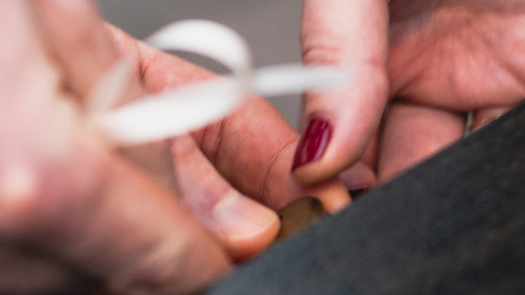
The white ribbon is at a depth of 17.5 inches.
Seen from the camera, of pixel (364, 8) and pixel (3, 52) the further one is pixel (364, 8).
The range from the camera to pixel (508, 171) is 18.4 inches.
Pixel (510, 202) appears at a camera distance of 18.1 inches.
